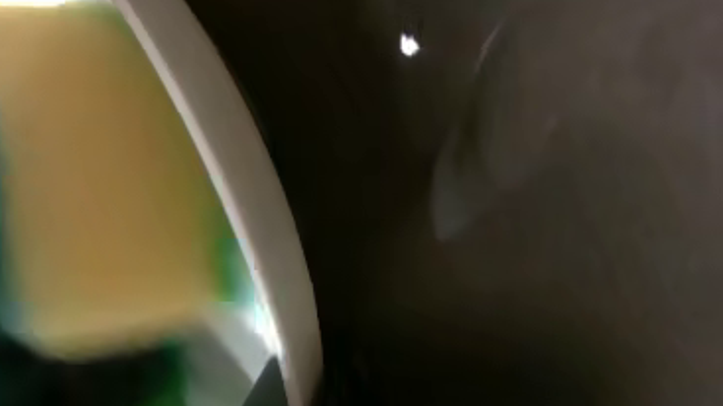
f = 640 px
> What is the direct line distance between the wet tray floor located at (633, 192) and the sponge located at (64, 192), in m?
Measured in 3D, the distance from the wet tray floor located at (633, 192) to the sponge located at (64, 192) is 0.070 m.
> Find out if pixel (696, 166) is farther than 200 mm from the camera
no
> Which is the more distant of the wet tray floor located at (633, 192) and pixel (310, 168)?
Seen from the camera, of the wet tray floor located at (633, 192) and pixel (310, 168) the further one is pixel (310, 168).
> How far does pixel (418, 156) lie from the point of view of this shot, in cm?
In camera coordinates, pixel (418, 156) has a depth of 8.5 cm.
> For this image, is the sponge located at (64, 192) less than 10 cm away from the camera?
yes
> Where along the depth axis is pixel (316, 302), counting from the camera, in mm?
The range from the camera to pixel (316, 302) is 101 mm.
